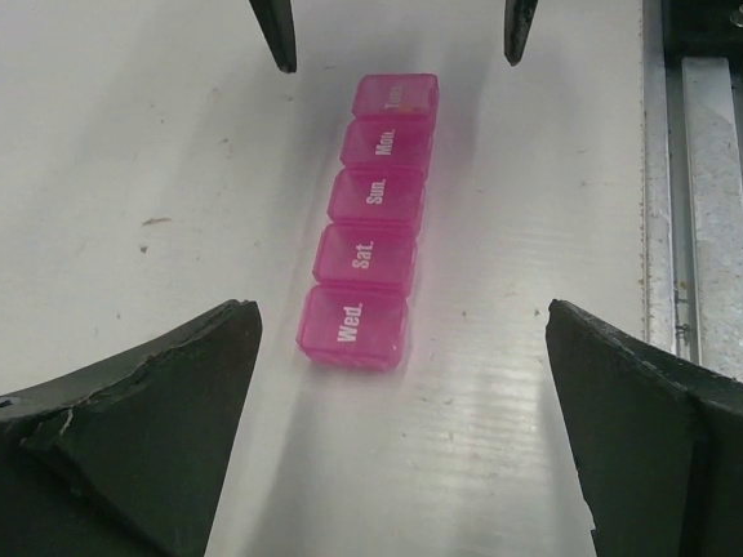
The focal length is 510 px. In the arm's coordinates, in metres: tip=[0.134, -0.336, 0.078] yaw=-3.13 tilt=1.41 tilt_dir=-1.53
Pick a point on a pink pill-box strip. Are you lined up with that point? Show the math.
Pink pill-box strip: pixel (354, 319)
Spot straight below the gripper: (426, 372)
Error right in the image ~ -0.024 m
Error up in the image ~ 0.014 m
Image right, in the arm's axes = (cos(yaw), sin(yaw)) = (cos(-3.13), sin(-3.13)) = (-1.000, -0.012)
Image up, in the arm's axes = (-sin(yaw), cos(yaw)) = (0.012, -1.000)
Move = error right * image right + error up * image up = -0.024 * (-1.000, -0.012) + 0.014 * (0.012, -1.000) = (0.024, -0.014) m
New position = tip + move = (0.134, -0.336) + (0.024, -0.014) = (0.158, -0.350) m
Length of the move = sqrt(0.024**2 + (-0.014)**2) = 0.028 m
Lined up (within 0.02 m)? 0.028 >= 0.02, so no
